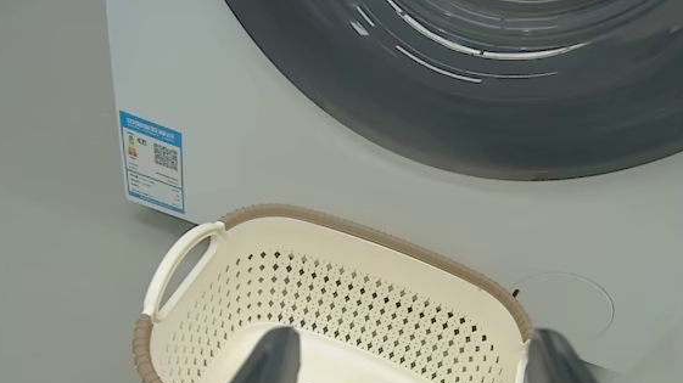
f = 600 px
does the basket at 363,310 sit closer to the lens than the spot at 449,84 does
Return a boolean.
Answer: False
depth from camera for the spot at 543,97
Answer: 442 millimetres
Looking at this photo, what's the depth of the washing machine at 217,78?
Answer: 555 millimetres
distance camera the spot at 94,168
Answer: 765 millimetres
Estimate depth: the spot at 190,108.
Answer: 585 millimetres
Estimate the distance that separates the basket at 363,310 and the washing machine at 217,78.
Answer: 255 millimetres
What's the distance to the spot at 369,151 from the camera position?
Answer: 545 millimetres
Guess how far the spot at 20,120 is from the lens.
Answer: 811 millimetres
